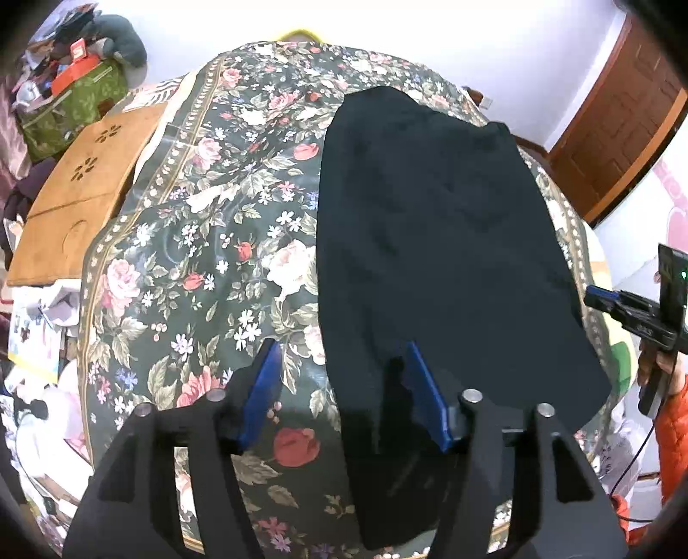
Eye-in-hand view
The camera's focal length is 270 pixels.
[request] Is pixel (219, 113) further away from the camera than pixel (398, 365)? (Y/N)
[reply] Y
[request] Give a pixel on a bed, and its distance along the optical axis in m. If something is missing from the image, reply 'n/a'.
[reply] (205, 224), 0.240 metres
